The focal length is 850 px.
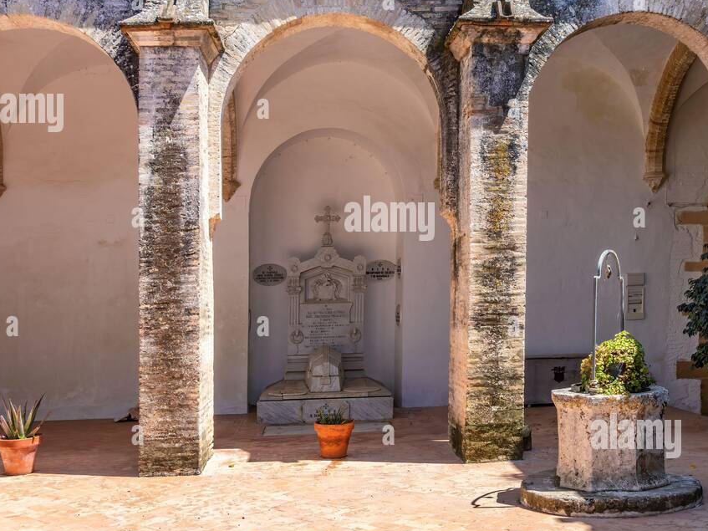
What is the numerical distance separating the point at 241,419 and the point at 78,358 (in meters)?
2.51

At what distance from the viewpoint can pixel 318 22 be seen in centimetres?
895

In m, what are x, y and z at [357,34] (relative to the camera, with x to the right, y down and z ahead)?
(0.05, -3.01, 11.06)

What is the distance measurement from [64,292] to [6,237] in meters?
1.09

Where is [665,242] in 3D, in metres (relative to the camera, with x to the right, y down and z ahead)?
(4.67, -0.35, 12.56)

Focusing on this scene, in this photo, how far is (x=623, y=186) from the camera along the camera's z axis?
41.5 ft

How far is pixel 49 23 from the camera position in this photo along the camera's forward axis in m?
8.75

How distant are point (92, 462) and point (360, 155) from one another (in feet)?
20.9

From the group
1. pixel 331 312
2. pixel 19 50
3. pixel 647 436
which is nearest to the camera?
pixel 647 436

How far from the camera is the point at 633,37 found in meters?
11.3

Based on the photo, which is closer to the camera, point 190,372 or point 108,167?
point 190,372

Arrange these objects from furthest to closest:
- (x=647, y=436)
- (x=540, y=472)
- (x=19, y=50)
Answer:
1. (x=19, y=50)
2. (x=540, y=472)
3. (x=647, y=436)

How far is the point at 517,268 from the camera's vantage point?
8.52 m

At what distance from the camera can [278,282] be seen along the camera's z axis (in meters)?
13.2

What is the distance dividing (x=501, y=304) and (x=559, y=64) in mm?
5251

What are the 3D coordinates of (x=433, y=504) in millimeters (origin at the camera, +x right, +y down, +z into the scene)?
(677, 2032, 7228)

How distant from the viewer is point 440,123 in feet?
29.7

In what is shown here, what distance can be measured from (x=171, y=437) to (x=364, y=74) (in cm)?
620

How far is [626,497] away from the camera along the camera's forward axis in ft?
21.5

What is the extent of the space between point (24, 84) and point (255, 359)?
16.5 ft

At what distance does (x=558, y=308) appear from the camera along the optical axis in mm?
12747

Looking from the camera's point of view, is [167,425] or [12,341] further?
[12,341]
